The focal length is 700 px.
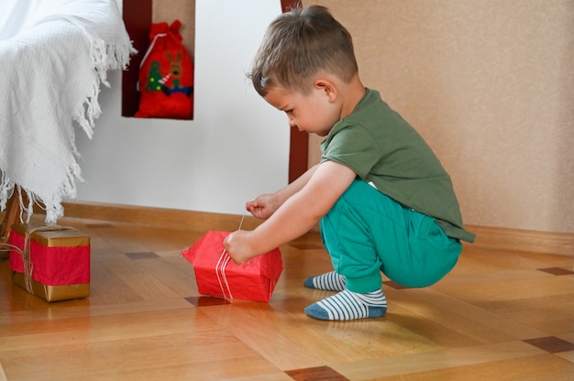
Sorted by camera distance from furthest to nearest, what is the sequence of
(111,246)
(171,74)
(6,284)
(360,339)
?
(171,74) > (111,246) > (6,284) > (360,339)

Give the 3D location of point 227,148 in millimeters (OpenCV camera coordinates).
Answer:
(-170, -120, 2027)

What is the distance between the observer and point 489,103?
1.93 m

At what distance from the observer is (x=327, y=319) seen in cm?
123

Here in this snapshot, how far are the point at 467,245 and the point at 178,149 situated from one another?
870 mm

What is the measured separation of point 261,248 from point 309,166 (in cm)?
88

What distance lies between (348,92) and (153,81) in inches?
40.4

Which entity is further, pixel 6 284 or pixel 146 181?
pixel 146 181

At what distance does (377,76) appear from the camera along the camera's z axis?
1.99 m

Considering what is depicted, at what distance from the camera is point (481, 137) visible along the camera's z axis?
6.38 feet

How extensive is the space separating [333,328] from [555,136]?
3.35 ft

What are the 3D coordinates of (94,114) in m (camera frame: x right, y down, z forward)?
(-0.42, -0.17, 1.54)

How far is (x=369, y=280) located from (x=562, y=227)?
91cm

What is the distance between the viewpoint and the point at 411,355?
3.50 ft

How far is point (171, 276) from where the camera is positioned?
59.6 inches

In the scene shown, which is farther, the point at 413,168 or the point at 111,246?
the point at 111,246

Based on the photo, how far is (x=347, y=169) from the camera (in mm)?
1157

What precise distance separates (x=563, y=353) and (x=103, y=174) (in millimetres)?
1457

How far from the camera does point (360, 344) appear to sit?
43.7 inches

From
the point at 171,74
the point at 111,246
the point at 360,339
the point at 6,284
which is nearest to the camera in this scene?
the point at 360,339

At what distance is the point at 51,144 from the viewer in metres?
1.41

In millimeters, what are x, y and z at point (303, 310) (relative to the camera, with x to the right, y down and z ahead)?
(29, 220, 1284)

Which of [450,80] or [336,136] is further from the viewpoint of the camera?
[450,80]
